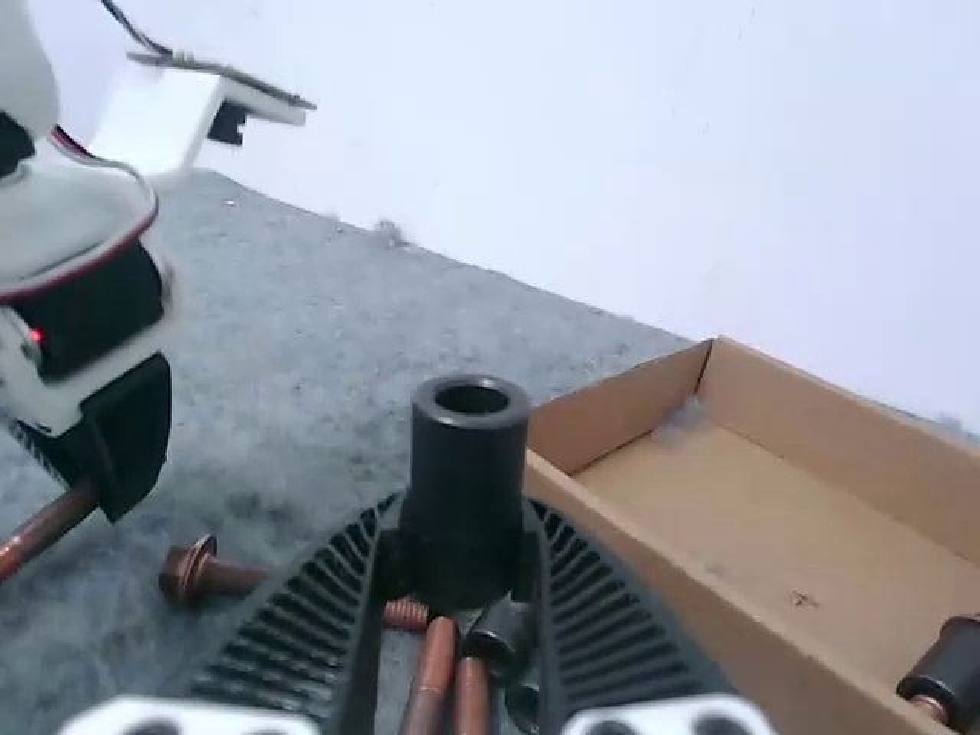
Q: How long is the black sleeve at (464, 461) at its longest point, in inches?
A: 1.6
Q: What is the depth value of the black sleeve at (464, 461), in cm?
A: 10.5
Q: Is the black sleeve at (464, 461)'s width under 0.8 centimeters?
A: No
